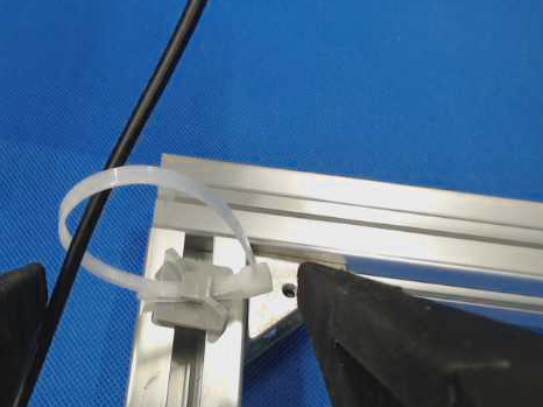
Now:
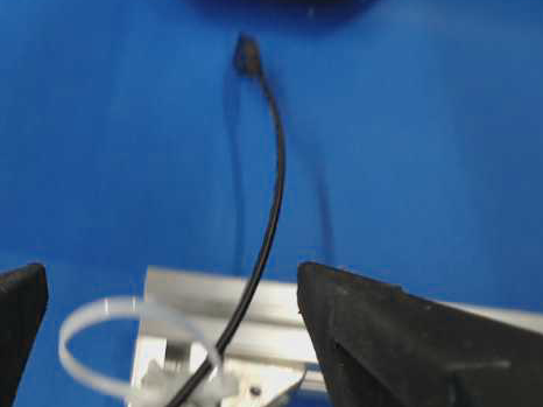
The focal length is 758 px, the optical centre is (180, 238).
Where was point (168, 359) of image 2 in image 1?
[187, 252]
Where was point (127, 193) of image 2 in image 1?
[140, 74]
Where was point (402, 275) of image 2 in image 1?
[455, 168]
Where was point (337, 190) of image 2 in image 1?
[380, 73]
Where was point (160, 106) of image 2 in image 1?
out of view
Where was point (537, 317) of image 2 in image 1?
out of view
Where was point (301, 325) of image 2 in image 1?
[343, 215]
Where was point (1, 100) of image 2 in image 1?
out of view
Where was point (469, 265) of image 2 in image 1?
[531, 157]
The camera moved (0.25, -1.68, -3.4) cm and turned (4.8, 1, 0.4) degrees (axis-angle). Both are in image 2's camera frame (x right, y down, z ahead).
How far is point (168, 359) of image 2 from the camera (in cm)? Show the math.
In image 1: (187, 252)
Lens distortion: small
Corrected for the turn = (187, 252) rotated by (-4.8, -1, -0.4) degrees = (174, 316)
Parallax in y = 316 - 359 = -43 px
Pixels from centre = 316 - 238 = 78 px
Depth = (focal length * move down - pixels from centre * move ahead) / parallax = (758 * (-1.68) - 78 * (-3.4)) / (-43) = (-1273.44 - (-265.2)) / (-43) = -1008.24 / (-43) = 23.4 cm
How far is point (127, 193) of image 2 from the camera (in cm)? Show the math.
In image 1: (140, 74)
Lens distortion: small
Corrected for the turn = (140, 74) rotated by (-4.8, -1, -0.4) degrees = (126, 140)
Parallax in y = 140 - 193 = -53 px
Pixels from centre = 140 - 238 = -98 px
Depth = (focal length * move down - pixels from centre * move ahead) / parallax = (758 * (-1.68) - (-98) * (-3.4)) / (-53) = (-1273.44 - 333.2) / (-53) = -1606.64 / (-53) = 30.3 cm
